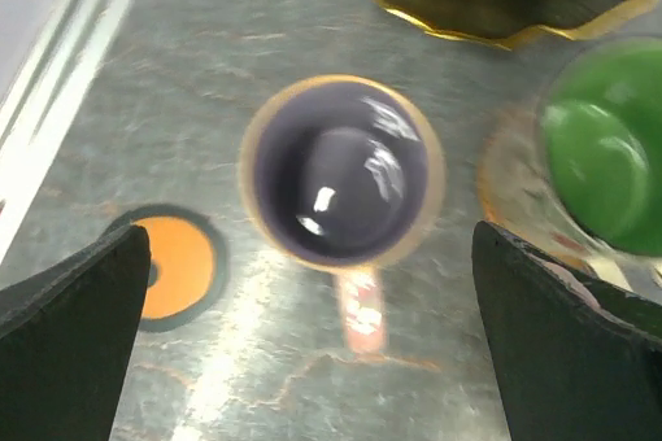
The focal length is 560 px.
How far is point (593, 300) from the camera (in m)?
0.092
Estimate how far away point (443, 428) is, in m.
0.343
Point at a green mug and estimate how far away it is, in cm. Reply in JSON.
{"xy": [656, 143], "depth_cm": 31.3}
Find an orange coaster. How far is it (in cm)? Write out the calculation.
Location: (190, 273)
Edge pixels: (156, 205), (193, 318)
Apparent size = √((193 − 156)² + (318 − 205)²) = 119 px
Physical size ≈ 7.8 cm
Distance = focal length × physical size / apparent size = 560 × 7.8 / 119 = 36.7 cm
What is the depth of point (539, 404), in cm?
10.4
